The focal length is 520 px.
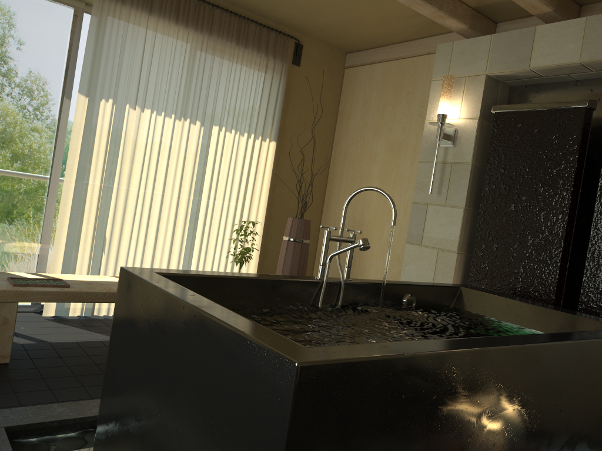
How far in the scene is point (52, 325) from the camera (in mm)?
3590

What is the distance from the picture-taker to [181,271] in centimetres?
199

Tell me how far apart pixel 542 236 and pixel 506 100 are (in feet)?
3.69

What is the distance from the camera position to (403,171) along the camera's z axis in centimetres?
446

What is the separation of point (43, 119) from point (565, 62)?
11.5ft

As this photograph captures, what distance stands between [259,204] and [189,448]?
344cm

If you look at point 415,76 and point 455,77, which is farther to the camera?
point 415,76

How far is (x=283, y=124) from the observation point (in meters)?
4.83

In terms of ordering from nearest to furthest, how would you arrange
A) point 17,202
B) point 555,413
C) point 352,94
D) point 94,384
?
point 555,413 → point 94,384 → point 17,202 → point 352,94

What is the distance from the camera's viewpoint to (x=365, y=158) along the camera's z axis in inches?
190

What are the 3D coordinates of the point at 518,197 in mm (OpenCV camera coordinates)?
(1370, -130, 3288)

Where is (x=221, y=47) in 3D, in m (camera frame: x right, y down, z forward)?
(-0.66, -1.41, 4.32)

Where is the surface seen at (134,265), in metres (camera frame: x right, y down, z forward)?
(-1.30, 0.38, 4.06)

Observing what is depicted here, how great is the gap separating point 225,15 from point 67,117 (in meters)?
1.51

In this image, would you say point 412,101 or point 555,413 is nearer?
point 555,413

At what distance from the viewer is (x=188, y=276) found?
6.42 feet

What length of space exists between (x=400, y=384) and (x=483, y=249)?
2394 millimetres

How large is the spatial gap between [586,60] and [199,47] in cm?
278

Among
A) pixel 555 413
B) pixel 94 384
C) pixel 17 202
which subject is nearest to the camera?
pixel 555 413

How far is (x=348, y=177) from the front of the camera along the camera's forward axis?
16.4ft

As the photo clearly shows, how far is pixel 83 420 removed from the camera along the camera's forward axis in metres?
2.13

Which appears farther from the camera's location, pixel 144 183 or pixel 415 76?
pixel 415 76

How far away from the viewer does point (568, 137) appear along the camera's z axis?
3.08 meters
